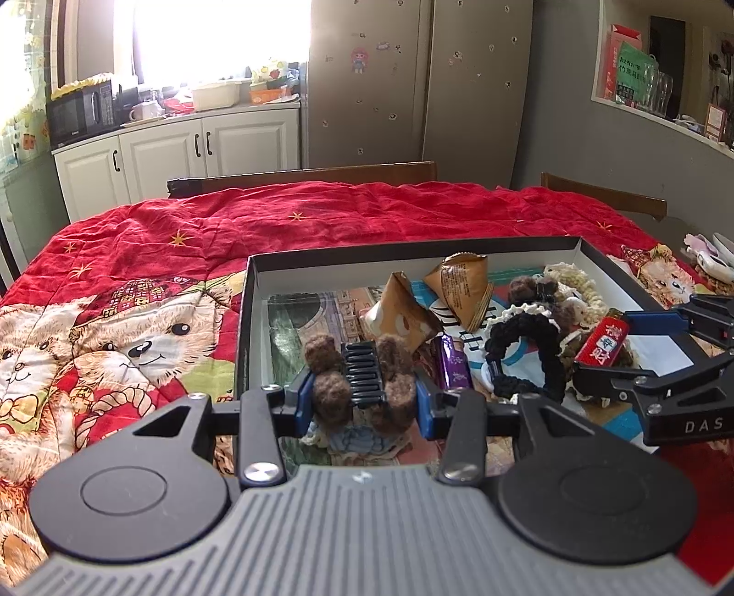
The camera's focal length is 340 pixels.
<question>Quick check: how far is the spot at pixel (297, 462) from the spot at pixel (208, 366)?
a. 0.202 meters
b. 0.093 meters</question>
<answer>b</answer>
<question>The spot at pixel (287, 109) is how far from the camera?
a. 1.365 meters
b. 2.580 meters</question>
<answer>a</answer>
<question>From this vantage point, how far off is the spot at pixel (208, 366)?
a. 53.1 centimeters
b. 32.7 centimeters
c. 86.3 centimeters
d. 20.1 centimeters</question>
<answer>d</answer>
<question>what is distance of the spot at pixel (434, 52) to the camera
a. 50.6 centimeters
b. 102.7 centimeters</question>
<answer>b</answer>
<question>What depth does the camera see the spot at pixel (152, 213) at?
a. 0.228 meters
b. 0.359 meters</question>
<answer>b</answer>
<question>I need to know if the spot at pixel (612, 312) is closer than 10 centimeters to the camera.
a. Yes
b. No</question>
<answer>b</answer>
